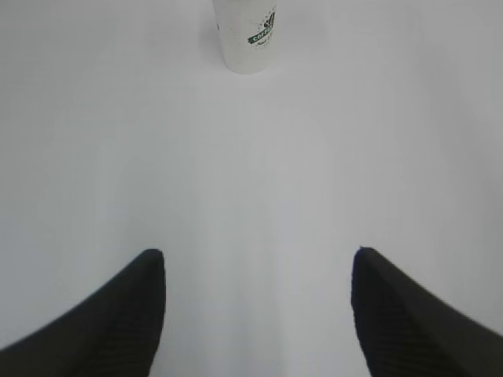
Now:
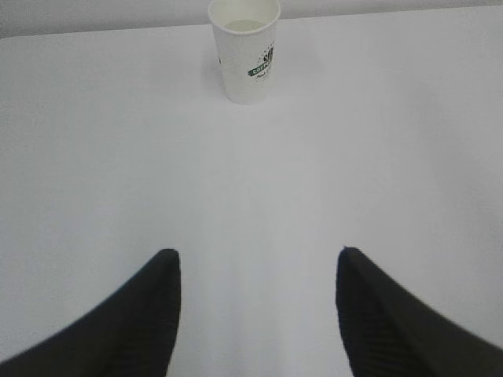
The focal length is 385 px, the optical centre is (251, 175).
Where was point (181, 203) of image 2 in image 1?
[178, 180]
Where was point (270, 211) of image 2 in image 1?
[271, 188]
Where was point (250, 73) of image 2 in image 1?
[250, 40]
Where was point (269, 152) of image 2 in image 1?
[270, 126]
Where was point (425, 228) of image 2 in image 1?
[431, 206]
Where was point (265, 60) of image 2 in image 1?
[266, 26]
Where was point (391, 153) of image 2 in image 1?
[398, 127]
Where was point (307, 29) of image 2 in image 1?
out of view
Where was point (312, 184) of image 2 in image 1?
[314, 159]
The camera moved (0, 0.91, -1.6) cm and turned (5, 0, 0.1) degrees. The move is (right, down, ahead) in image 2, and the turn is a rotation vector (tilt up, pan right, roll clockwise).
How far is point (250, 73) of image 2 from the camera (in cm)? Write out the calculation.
Same point in image 1: (250, 40)
Lens distortion: small
Corrected for the turn = (250, 40) rotated by (-5, 0, -0.1) degrees = (250, 77)
Disparity in y = 77 − 73 = 4 px, too small to triangulate
Estimated depth ≈ 46.3 cm
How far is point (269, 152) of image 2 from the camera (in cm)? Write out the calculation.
Same point in image 1: (270, 126)
Lens distortion: small
Corrected for the turn = (270, 126) rotated by (-5, 0, -0.1) degrees = (270, 160)
Disparity in y = 160 − 152 = 8 px, too small to triangulate
Estimated depth ≈ 45.7 cm
